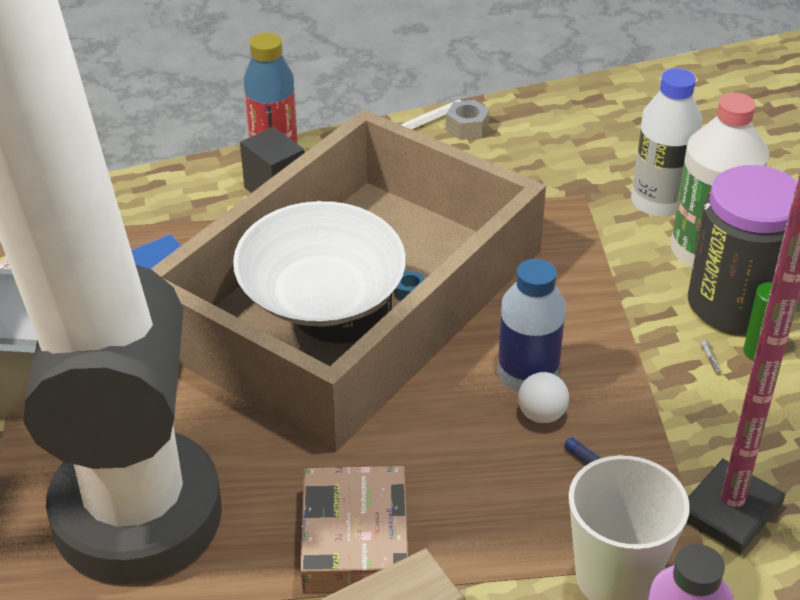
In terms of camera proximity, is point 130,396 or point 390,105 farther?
point 390,105

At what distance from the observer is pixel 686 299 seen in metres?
1.188

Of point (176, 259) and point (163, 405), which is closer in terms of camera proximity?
point (163, 405)

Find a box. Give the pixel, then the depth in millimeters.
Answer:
(351, 525), 968 millimeters

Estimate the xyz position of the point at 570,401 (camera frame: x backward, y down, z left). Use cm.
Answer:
(-109.5, 8.2, -13.7)

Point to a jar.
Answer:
(738, 243)

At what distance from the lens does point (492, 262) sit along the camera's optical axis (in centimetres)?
115.6

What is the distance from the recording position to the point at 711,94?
142.7 centimetres

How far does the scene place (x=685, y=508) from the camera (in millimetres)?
906

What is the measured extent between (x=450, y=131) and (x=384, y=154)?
127 millimetres

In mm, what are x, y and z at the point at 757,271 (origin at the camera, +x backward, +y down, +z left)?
(-1102, -23, -289)

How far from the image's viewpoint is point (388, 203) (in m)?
1.283

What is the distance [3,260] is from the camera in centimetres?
122.5

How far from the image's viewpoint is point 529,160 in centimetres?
134.0

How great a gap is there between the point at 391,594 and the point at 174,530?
0.168 m

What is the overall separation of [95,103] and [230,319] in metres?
1.593

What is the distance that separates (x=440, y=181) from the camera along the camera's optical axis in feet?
4.080

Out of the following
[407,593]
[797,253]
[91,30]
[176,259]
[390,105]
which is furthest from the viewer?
[91,30]

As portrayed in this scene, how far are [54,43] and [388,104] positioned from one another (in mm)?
1839
